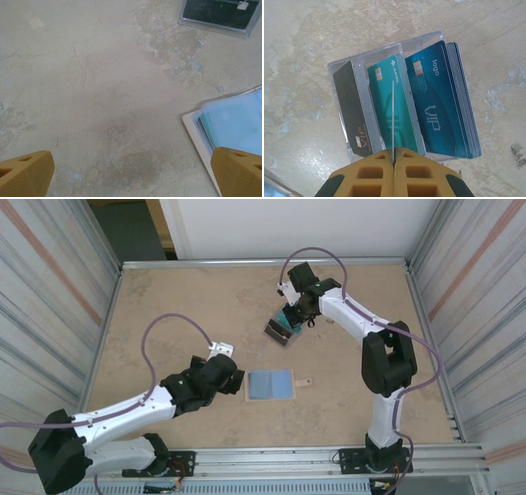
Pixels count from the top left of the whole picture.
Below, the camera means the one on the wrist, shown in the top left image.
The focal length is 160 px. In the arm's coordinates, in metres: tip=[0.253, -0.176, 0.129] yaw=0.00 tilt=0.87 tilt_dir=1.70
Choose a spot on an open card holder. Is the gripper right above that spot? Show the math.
Open card holder: pixel (237, 119)
Where the gripper would land: (143, 161)
Error right in the image ~ 0.117 m
Error up in the image ~ 0.048 m
Image right, in the arm's axes = (cos(yaw), sin(yaw)) = (cos(0.00), sin(0.00)) = (1.000, 0.000)
Image up, in the arm's axes = (-sin(yaw), cos(yaw)) = (0.000, 1.000)
Move = error right * image right + error up * image up = 0.117 * (1.000, 0.000) + 0.048 * (0.000, 1.000) = (0.117, 0.048) m
Target = tip + move = (0.253, -0.176) + (0.117, 0.048) = (0.370, -0.128) m
Distance to move = sqrt(0.117**2 + 0.048**2) = 0.126 m
Lined up (within 0.02 m)? 0.126 >= 0.02, so no
